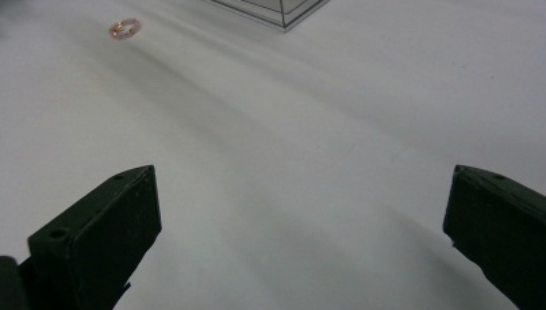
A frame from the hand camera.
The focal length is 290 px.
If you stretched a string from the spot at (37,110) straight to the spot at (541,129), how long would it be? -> Around 295mm, point to point.
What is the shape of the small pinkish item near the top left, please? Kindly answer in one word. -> Oval
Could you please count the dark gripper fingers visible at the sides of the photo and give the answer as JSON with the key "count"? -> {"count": 2}
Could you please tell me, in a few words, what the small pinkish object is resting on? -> A white surface
